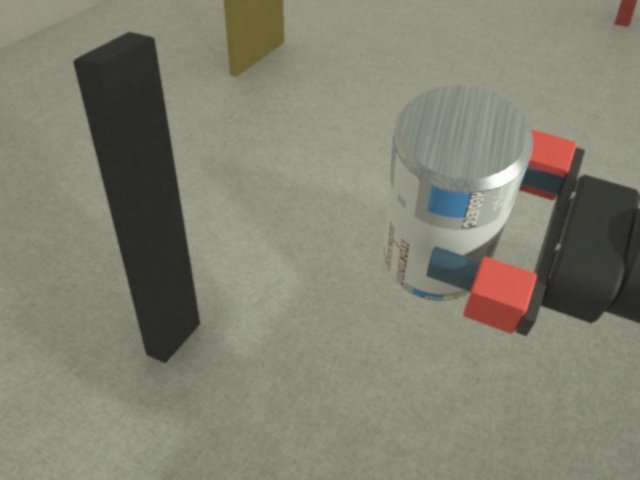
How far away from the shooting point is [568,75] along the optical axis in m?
2.556

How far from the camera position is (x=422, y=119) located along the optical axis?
1.007 ft

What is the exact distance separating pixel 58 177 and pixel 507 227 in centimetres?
135.0

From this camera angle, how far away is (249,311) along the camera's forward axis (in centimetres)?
151.7

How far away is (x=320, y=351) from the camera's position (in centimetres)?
142.1

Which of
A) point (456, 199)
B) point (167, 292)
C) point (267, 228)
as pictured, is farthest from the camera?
point (267, 228)

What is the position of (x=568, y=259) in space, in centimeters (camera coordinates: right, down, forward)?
(12.0, 0.9, 30.8)

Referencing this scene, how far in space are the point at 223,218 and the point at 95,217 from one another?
0.362 m

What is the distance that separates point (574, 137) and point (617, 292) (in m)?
2.029

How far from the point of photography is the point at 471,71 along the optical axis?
2.580 m

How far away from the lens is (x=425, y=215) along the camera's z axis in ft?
1.032

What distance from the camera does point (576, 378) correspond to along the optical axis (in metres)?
1.367

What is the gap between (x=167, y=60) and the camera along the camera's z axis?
264.5 centimetres

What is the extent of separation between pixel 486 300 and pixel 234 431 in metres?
1.041

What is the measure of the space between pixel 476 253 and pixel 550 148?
0.073 meters

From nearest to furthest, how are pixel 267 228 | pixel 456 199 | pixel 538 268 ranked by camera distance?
pixel 456 199 → pixel 538 268 → pixel 267 228

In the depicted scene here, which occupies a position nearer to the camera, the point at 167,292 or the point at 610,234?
the point at 610,234

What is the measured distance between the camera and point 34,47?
2.742m

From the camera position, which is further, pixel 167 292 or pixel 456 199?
pixel 167 292

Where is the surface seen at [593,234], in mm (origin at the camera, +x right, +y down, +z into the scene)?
(135, -3, 315)

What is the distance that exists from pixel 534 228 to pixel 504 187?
1.568m

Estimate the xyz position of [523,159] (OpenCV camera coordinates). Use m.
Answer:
(0.094, -0.037, 0.294)

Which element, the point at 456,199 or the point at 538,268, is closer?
the point at 456,199
